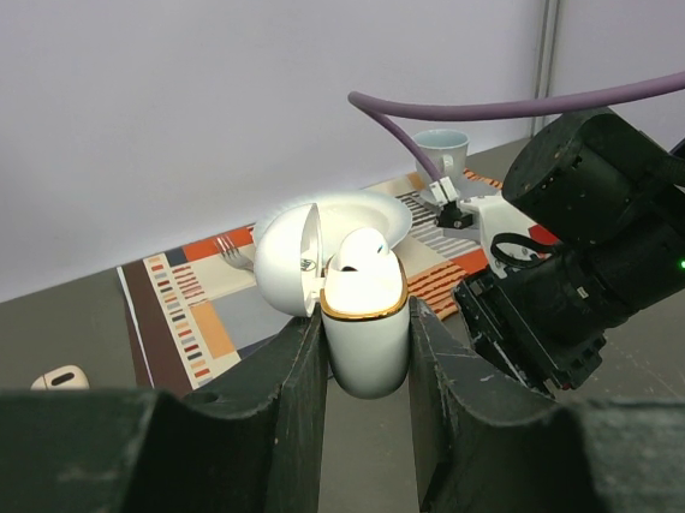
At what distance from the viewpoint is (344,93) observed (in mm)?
746

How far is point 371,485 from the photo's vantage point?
0.347m

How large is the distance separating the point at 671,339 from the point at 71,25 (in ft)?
2.386

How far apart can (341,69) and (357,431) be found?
553mm

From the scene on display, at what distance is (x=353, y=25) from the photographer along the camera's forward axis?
2.315 feet

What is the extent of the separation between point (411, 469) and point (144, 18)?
1.918ft

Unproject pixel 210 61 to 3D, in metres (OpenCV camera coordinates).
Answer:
(-0.177, -0.263, 0.635)

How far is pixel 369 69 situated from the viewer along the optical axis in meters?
0.748

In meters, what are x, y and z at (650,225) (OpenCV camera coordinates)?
(0.164, -0.017, 0.239)

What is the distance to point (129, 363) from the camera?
0.485 m

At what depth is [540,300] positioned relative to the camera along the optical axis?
0.964 feet

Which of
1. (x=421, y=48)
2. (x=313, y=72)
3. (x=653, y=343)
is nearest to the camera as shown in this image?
(x=653, y=343)

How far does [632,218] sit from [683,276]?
0.143ft

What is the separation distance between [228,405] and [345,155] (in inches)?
29.63

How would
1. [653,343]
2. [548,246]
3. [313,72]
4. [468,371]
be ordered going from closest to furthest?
[468,371]
[548,246]
[653,343]
[313,72]

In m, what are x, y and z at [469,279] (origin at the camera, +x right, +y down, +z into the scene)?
(0.089, 0.016, 0.324)

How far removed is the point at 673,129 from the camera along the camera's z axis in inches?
28.94

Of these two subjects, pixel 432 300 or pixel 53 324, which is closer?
pixel 432 300

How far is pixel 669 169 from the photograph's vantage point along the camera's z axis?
221 mm

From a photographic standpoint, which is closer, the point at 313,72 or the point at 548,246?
the point at 548,246

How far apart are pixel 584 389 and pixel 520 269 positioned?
15.9 centimetres

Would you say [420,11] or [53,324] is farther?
[420,11]

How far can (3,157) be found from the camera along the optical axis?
572 millimetres
